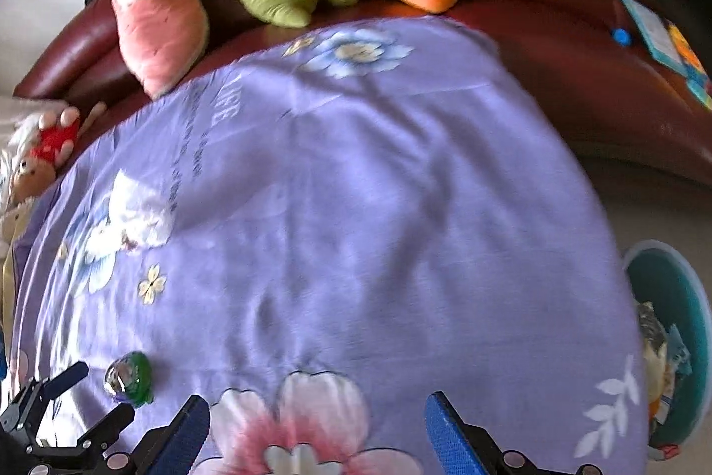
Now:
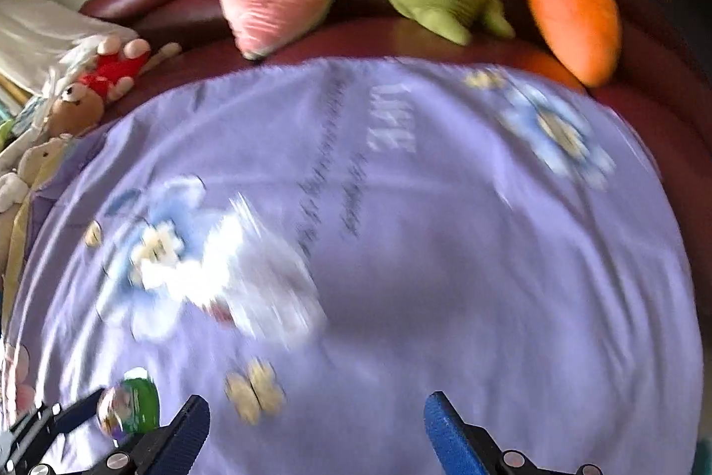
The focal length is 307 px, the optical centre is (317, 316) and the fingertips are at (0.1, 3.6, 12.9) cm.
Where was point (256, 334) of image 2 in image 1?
[145, 244]
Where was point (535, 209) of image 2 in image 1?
[319, 106]
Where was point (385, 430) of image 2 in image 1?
[222, 271]
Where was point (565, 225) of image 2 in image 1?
[343, 103]
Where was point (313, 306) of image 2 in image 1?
[171, 214]
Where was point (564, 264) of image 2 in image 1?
[343, 126]
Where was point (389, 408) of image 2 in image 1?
[223, 257]
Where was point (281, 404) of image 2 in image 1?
[164, 282]
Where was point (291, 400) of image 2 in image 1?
[169, 277]
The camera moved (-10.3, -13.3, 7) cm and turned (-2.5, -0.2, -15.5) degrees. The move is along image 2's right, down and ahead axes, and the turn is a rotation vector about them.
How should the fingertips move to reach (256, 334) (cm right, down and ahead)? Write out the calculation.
Match in image 1: (145, 244)
Lens distortion: too large to triangulate
Depth by eye ≈ 17.7 cm
Right of the camera = (x - centre x) * depth / focal length = (256 - 317) * 17.7 / 307 = -3.5 cm
Down from the camera = (y - centre y) * depth / focal length = (334 - 316) * 17.7 / 307 = 1.0 cm
Offset = (right, down, depth) - fingertips = (-3.5, 1.0, 17.7) - (0.1, 3.6, 12.9) = (-3.6, -2.6, 4.8) cm
Between the fingers? no
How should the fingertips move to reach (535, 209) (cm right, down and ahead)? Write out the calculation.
Match in image 1: (319, 106)
Lens distortion: too large to triangulate
Depth by eye ≈ 17.5 cm
Right of the camera ≈ 16.2 cm
Down from the camera ≈ -7.9 cm
Offset = (right, down, depth) - fingertips = (16.2, -7.9, 17.5) - (0.1, 3.6, 12.9) = (16.1, -11.5, 4.6) cm
Between the fingers? no
